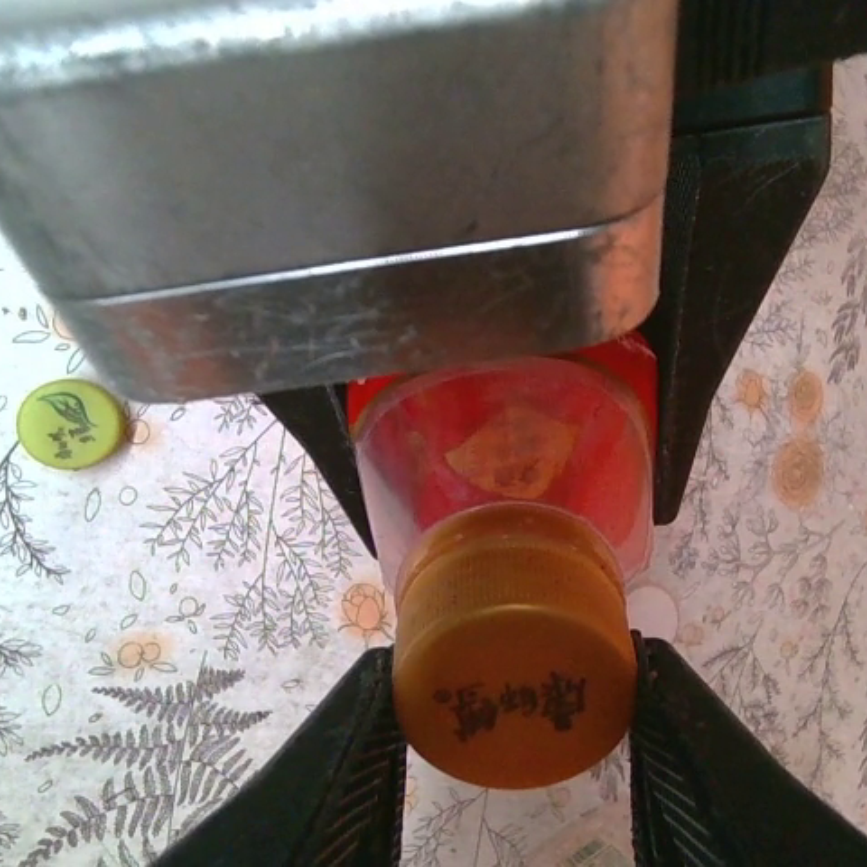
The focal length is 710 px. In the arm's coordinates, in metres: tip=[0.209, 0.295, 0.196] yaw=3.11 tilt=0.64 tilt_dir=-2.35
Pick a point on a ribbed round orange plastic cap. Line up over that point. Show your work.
Ribbed round orange plastic cap: at (515, 669)
Going straight down, the gripper lands at: (510, 675)
Gap right in the image ≈ -0.006 m
Gap up in the image ≈ 0.006 m
Image right, in the arm's axes = (cos(yaw), sin(yaw)) = (cos(3.11), sin(3.11)) = (-1.000, 0.032)
Image up, in the arm's axes = (-sin(yaw), cos(yaw)) = (-0.032, -1.000)
Move = gap right × image right + gap up × image up = -0.006 × (-1.000, 0.032) + 0.006 × (-0.032, -1.000) = (0.006, -0.006) m
Goal = tip + move = (0.209, 0.295) + (0.006, -0.006) = (0.215, 0.289) m
Length of the move = √(0.006² + (-0.006)²) = 0.008 m
Lined up to begin with (within 0.02 m)? 0.008 < 0.02, so yes
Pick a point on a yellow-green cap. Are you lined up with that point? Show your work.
Yellow-green cap: at (69, 423)
Going straight down, the gripper lands at: (510, 675)
Gap right in the image ≈ -0.068 m
Gap up in the image ≈ 0.038 m
Image right, in the arm's axes = (cos(yaw), sin(yaw)) = (cos(3.11), sin(3.11)) = (-1.000, 0.032)
Image up, in the arm's axes = (-sin(yaw), cos(yaw)) = (-0.032, -1.000)
Move = gap right × image right + gap up × image up = -0.068 × (-1.000, 0.032) + 0.038 × (-0.032, -1.000) = (0.067, -0.040) m
Goal = tip + move = (0.209, 0.295) + (0.067, -0.040) = (0.276, 0.255) m
Length of the move = √(0.067² + (-0.040)²) = 0.078 m
Lined up (within 0.02 m)? 0.078 ≥ 0.02, so no
